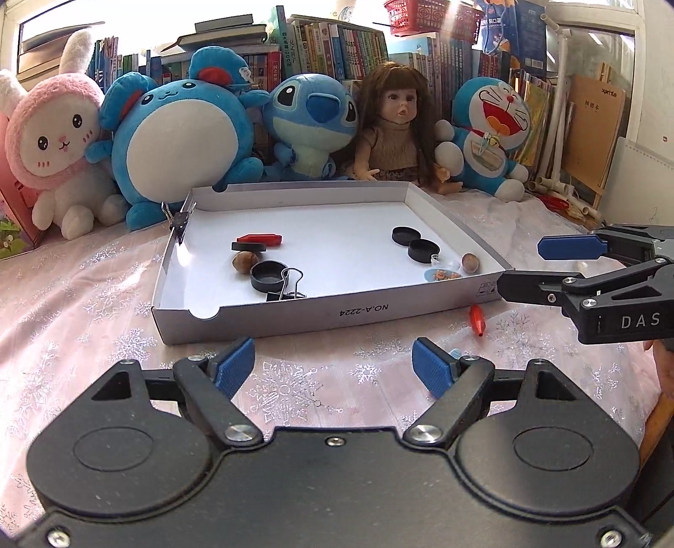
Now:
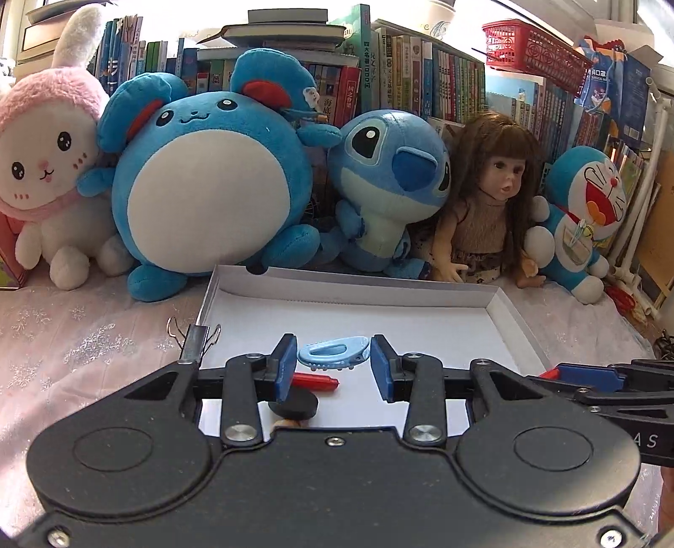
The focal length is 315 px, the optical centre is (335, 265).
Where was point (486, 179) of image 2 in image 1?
[384, 109]
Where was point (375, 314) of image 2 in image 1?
[312, 210]
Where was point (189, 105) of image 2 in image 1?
[163, 89]
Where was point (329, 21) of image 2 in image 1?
[254, 22]
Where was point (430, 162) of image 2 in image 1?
[334, 100]
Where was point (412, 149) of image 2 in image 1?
[319, 93]
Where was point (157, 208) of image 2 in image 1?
[148, 154]
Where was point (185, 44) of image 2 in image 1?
[151, 54]
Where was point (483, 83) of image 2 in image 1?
[385, 47]
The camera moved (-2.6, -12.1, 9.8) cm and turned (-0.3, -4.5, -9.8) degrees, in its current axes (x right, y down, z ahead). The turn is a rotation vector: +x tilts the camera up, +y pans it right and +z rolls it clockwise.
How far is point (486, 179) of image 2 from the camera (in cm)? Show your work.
Match in image 1: (384, 109)
Lens distortion: too large to triangulate
Depth by eye ≈ 32.9 cm
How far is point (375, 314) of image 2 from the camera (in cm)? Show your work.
Match in image 1: (312, 210)
Lens distortion: small
Corrected for the turn = (312, 210) rotated by (0.3, 4.5, 9.8) degrees = (346, 207)
Parallax in y = 207 − 314 = -107 px
Pixels from centre = 207 − 265 = -58 px
Depth = (focal length × move down − pixels from centre × move ahead) / parallax = (315 × (-12.1) − (-58) × 9.8) / (-107) = (-3811.5 − (-568.4)) / (-107) = -3243.1 / (-107) = 30.3 cm
